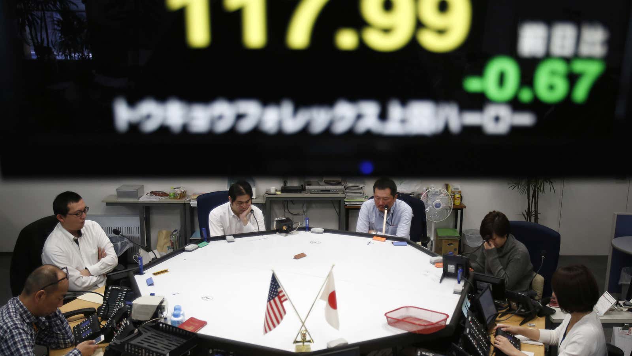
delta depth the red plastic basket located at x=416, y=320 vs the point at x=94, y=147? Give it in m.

1.71 metres.

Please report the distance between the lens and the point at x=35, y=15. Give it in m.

1.72 metres.

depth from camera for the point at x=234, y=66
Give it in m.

1.71 metres.

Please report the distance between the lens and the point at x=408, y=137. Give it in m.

1.76 metres.

